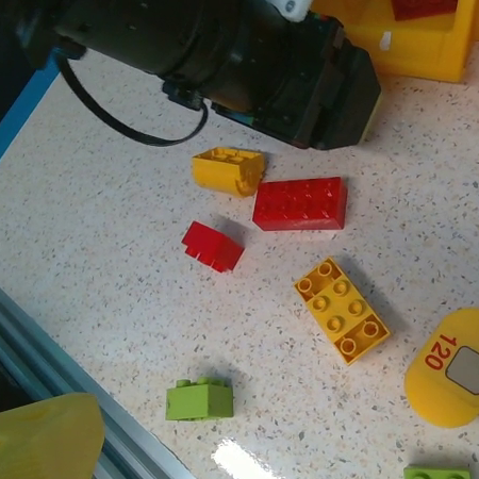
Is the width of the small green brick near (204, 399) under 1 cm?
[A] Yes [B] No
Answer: B
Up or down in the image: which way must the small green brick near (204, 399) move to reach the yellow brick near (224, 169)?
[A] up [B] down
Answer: A
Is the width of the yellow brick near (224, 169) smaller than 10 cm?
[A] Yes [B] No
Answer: A
